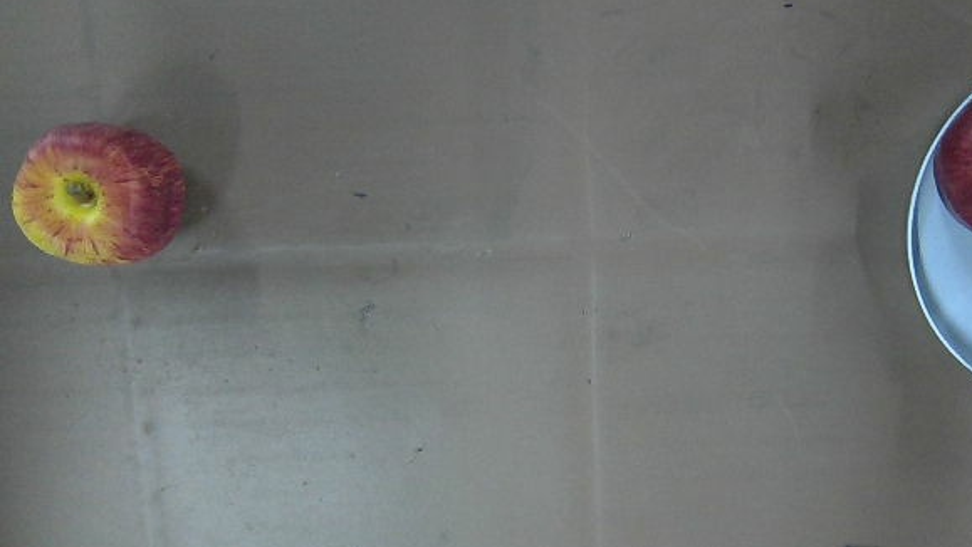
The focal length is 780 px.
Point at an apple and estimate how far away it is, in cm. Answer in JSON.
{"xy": [98, 197], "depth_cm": 34.6}
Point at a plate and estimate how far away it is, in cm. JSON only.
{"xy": [961, 272], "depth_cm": 40.2}
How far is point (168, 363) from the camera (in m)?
0.418
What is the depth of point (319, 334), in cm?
41.6
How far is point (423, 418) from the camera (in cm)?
42.2
